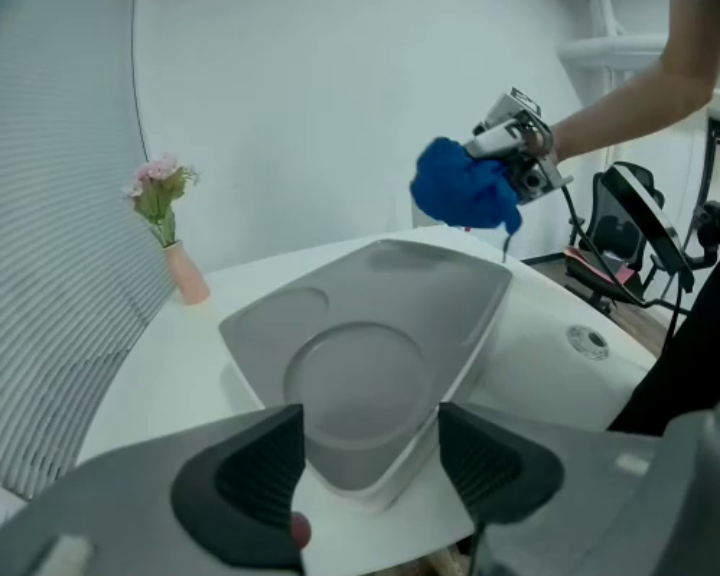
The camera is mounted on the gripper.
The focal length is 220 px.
Figure out whether the box located at (x=371, y=345) or the point at (x=263, y=150) is nearer the camera. Answer in JSON.
Answer:
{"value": "box located at (x=371, y=345)"}
The cloth located at (x=463, y=186) is how far from the camera, in cm? Round it. Answer in JSON.
Answer:
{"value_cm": 19}
Compare the depth of the point at (x=282, y=270) and the point at (x=482, y=296); which is closer to the camera? Answer in JSON.
Answer:
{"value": "point at (x=482, y=296)"}
